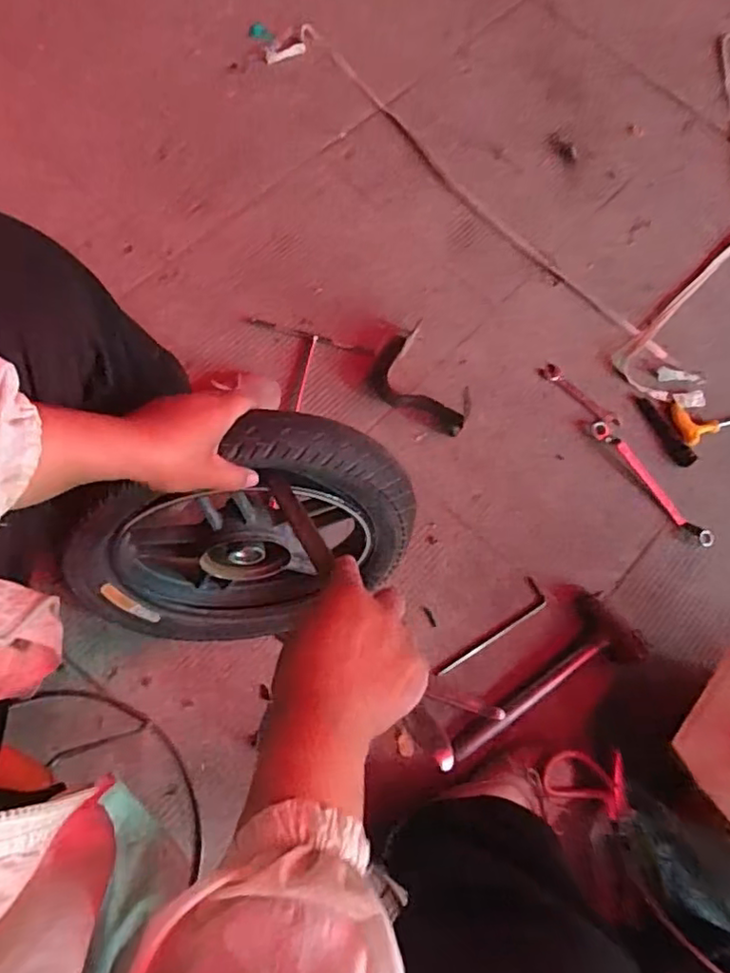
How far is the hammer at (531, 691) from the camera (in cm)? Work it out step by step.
Edges: (451, 744), (638, 634)
True size across the line of sight: about 27.4 cm
Size in pixels = sqrt((638 - 451)^2 + (744 - 634)^2) = 217 px
Focal length: about 610 px
Depth = focal length * true size / size in pixels = 610 * 27.4 / 217 = 77.0 cm
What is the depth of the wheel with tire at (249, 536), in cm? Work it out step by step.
Edges: (83, 608), (389, 453)
True size across the line of sight: about 35.5 cm
Size in pixels = sqrt((389 - 83)^2 + (608 - 453)^2) = 343 px
Depth = focal length * true size / size in pixels = 610 * 35.5 / 343 = 63.1 cm
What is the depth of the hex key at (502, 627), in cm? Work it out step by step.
Edges: (436, 677), (534, 581)
True size across the line of sight: about 17.8 cm
Size in pixels = sqrt((534 - 436)^2 + (677 - 581)^2) = 137 px
Depth = focal length * true size / size in pixels = 610 * 17.8 / 137 = 79.3 cm
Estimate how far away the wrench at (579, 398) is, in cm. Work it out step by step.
Edges: (544, 365), (617, 426)
True size across the line of sight: about 14.2 cm
Size in pixels = sqrt((617 - 544)^2 + (426 - 365)^2) = 95 px
Depth = focal length * true size / size in pixels = 610 * 14.2 / 95 = 91.2 cm
